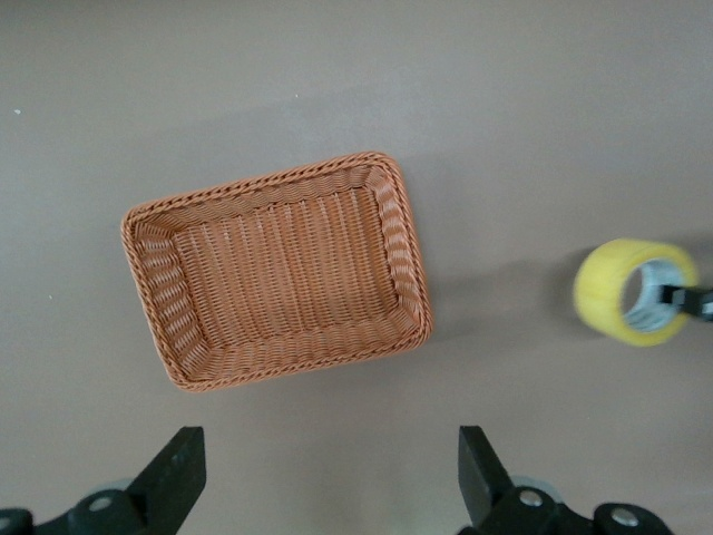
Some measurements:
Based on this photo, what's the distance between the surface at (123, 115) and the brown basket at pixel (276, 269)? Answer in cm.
27.7 centimetres
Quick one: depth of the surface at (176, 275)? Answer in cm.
57.4 centimetres
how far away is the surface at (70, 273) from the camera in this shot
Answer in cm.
58.6 centimetres
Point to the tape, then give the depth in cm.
(635, 292), 58.0 centimetres
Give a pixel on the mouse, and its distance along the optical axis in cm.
I can't see the mouse here.
